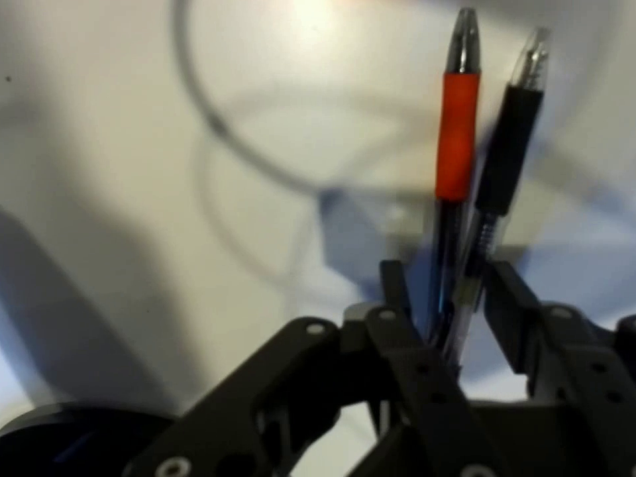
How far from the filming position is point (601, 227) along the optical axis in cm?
16.1

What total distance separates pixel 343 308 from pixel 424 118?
8.1 cm

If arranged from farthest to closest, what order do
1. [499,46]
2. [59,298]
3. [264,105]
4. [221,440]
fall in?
[59,298]
[264,105]
[499,46]
[221,440]

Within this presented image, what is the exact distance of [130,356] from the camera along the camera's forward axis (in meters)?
0.224

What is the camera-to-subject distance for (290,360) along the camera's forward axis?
107 mm

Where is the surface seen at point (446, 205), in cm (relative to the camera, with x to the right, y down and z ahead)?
(4.1, -1.0, 15.2)

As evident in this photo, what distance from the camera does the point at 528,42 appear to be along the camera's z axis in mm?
138

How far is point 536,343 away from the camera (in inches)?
4.68

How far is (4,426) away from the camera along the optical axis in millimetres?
251

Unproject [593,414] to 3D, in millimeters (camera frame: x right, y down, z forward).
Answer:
(47, 30, 79)

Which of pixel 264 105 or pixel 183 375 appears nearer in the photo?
pixel 264 105

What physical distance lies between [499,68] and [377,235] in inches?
2.70

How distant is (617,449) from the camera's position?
0.229ft

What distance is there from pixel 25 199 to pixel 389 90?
0.142 metres

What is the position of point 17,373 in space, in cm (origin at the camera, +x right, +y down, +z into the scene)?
(-14.0, 6.3, 23.9)

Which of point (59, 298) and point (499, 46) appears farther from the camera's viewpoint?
point (59, 298)

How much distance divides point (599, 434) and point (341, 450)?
17.9 cm

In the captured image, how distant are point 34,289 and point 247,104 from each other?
4.97 inches

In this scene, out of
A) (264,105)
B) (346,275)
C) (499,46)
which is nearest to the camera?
(499,46)

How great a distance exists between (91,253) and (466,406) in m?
0.165

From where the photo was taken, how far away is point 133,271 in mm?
201

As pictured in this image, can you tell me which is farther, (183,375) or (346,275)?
(183,375)

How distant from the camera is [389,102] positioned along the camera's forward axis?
0.504 ft
